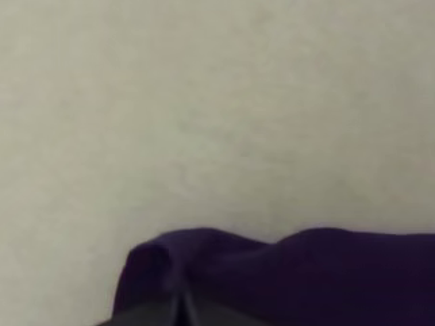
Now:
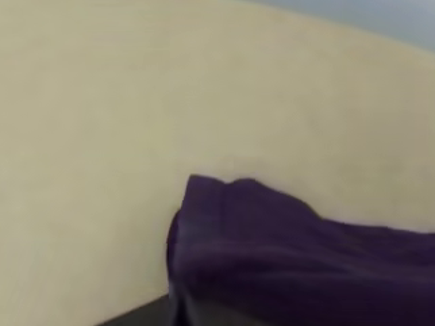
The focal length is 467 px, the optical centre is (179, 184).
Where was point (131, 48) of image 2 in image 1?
out of view
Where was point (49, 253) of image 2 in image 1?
[13, 271]
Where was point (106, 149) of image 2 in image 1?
[88, 133]
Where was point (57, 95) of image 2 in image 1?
[31, 61]
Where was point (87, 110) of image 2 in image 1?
[67, 80]
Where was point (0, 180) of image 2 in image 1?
out of view
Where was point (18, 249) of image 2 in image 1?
out of view
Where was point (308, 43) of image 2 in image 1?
out of view
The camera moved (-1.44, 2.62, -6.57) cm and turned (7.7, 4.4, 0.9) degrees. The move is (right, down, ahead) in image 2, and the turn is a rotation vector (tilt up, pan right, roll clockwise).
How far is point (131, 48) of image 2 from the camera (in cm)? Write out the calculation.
In image 1: out of view, so can't triangulate
Estimated depth ≈ 31.0 cm
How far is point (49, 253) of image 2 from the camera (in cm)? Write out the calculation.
In image 1: (13, 271)
Lens distortion: too large to triangulate
Estimated depth ≈ 24.2 cm
